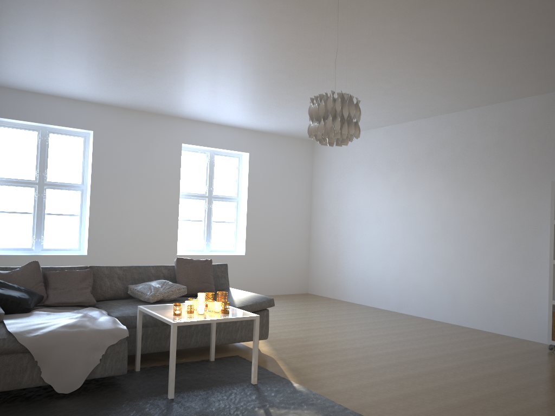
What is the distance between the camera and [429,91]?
217 inches

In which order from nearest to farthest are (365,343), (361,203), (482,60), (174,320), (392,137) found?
(174,320) → (482,60) → (365,343) → (392,137) → (361,203)

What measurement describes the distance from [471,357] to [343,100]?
2.89 meters

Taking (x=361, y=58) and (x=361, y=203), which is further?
(x=361, y=203)

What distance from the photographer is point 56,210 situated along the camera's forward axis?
260 inches

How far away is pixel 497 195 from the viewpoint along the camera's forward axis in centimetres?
583

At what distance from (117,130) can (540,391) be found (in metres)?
5.90

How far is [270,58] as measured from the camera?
15.2 ft

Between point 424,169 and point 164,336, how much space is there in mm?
4403

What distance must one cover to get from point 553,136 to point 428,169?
1.69 meters

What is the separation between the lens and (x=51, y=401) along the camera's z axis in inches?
119

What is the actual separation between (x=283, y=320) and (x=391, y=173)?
2844 millimetres

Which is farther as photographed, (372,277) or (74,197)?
(372,277)

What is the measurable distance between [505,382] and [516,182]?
2.70 metres

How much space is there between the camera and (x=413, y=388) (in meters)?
3.58

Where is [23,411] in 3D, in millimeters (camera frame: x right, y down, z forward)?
(-1503, 1163, 2844)

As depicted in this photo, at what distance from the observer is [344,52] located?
14.4 ft

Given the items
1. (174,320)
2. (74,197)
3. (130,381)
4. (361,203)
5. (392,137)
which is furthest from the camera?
(361,203)

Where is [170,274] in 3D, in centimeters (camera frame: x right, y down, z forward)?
(-108, 60, 486)

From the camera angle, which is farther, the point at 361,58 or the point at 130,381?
the point at 361,58

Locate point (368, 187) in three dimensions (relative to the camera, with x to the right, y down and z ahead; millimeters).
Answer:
(1443, -444, 7637)

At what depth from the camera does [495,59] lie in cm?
444

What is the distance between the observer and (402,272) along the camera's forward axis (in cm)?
698
